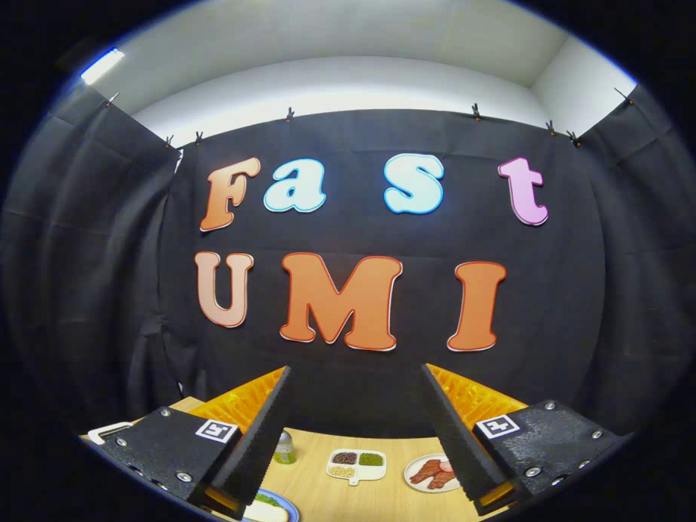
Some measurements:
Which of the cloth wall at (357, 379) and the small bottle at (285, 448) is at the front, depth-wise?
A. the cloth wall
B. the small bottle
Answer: B. the small bottle
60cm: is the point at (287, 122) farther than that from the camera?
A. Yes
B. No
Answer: A. Yes
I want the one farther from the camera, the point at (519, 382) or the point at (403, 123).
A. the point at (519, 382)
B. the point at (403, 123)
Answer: B. the point at (403, 123)
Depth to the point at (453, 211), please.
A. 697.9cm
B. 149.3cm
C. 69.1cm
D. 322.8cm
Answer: C. 69.1cm
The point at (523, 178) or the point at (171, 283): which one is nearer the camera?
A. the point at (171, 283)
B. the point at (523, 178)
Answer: B. the point at (523, 178)
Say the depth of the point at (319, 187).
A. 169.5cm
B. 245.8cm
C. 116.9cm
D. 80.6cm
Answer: D. 80.6cm
